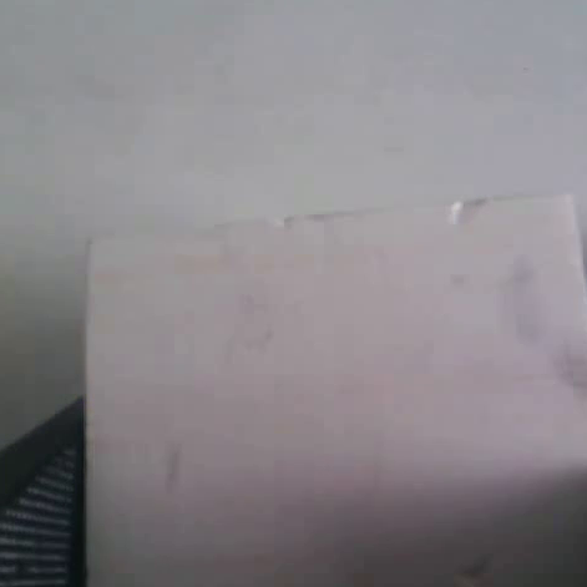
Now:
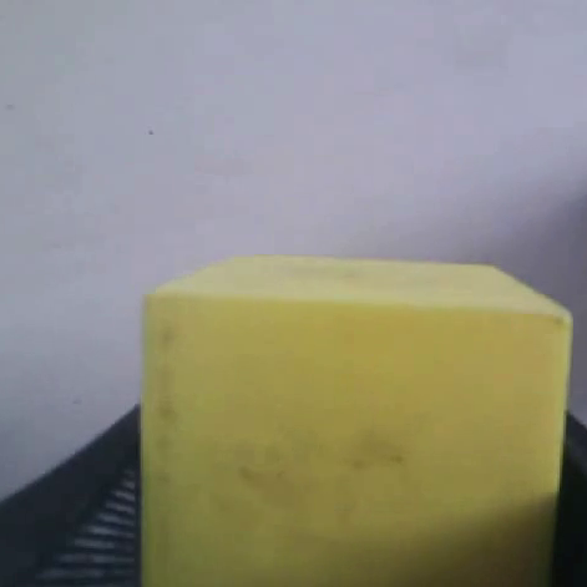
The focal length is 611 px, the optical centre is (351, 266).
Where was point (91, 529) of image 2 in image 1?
on the gripper
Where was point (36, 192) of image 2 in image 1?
out of view
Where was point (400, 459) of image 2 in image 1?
moved
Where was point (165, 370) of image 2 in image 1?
moved
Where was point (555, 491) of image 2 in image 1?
moved
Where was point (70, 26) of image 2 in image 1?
out of view
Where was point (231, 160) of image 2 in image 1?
out of view
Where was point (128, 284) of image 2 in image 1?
out of view
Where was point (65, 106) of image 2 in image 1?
out of view
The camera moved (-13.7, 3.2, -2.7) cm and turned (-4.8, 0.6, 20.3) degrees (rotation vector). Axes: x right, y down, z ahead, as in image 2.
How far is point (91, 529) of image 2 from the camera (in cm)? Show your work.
In image 1: it moves with the camera, so can't triangulate
Depth by eye ≈ 7.3 cm
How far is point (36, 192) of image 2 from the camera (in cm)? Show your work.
In image 1: out of view, so can't triangulate
Depth by eye ≈ 21.0 cm
